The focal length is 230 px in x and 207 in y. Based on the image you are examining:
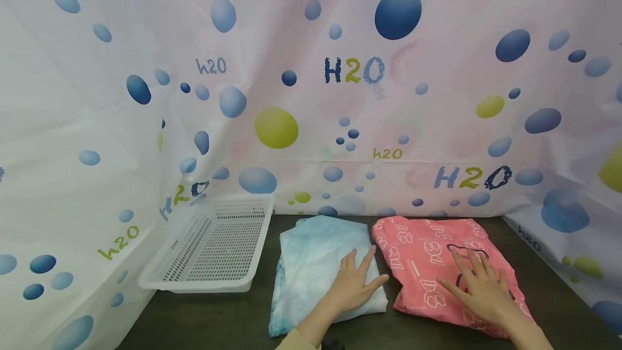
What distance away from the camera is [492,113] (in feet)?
1.770

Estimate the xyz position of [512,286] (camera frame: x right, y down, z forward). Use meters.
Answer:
(0.431, 0.266, 0.490)

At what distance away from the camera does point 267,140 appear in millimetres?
654

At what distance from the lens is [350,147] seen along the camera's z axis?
634mm

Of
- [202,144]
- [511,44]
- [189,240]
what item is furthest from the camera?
[189,240]

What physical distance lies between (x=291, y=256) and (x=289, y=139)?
13.94 inches

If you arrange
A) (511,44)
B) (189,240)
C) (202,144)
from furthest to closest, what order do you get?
(189,240) > (202,144) > (511,44)

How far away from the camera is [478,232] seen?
1.997ft

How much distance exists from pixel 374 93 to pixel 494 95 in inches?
10.44

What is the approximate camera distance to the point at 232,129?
650 mm

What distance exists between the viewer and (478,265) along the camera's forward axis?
45.8 cm

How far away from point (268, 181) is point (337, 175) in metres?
0.222

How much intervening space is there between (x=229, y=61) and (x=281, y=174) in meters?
0.359

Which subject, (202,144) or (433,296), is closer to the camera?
(433,296)

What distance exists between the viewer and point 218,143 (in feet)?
2.055

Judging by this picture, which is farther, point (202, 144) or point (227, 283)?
point (202, 144)

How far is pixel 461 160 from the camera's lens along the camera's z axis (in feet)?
2.037

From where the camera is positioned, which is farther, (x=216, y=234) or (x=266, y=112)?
(x=216, y=234)

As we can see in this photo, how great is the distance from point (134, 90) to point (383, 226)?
0.685 metres

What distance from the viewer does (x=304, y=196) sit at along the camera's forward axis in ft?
2.483

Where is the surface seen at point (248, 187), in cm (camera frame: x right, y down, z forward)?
(-20.6, 4.7, 74.7)

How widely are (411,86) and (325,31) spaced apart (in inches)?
9.16

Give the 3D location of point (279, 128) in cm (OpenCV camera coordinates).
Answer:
(-9.0, -14.1, 62.8)
